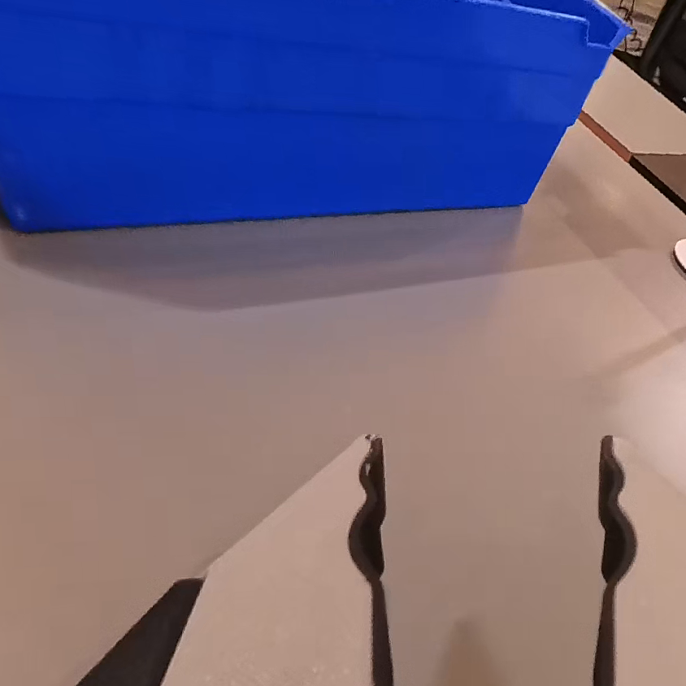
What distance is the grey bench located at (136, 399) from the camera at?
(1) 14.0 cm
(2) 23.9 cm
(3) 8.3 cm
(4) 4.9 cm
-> 2
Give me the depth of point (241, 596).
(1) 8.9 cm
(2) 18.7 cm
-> 1
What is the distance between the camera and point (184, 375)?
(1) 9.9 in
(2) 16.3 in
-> 1
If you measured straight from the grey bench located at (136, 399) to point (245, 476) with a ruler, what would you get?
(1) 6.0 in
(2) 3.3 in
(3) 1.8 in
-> 3
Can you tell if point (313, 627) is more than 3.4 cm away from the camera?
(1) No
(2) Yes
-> 2
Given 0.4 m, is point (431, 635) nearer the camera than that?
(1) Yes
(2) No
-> 1
